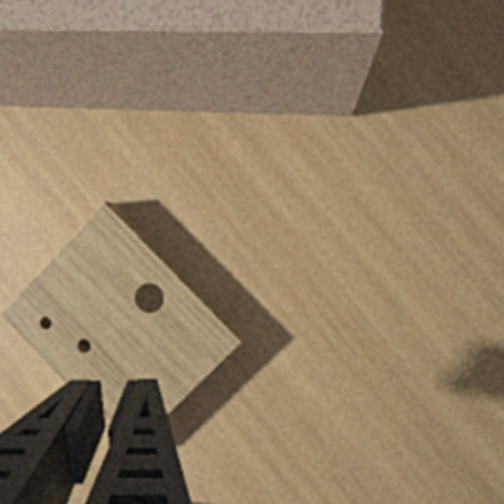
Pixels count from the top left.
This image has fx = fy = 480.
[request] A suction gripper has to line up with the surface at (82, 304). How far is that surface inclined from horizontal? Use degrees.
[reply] About 0°
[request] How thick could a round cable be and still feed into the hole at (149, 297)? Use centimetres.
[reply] About 0.9 centimeters
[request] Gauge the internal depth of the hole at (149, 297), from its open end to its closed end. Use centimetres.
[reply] About 0.4 centimeters
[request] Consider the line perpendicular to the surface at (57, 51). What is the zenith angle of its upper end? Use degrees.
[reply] About 90°
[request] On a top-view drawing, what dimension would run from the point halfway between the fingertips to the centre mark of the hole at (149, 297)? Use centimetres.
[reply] About 2.1 centimeters
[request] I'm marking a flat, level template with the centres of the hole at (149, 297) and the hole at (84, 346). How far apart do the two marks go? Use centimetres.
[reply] About 2.6 centimeters
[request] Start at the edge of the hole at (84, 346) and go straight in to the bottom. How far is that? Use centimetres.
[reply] About 0.7 centimeters
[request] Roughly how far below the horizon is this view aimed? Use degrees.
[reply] About 84°
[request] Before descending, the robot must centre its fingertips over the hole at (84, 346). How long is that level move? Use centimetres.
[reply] About 2.6 centimeters
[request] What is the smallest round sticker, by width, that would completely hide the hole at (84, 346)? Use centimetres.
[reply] About 0.5 centimeters
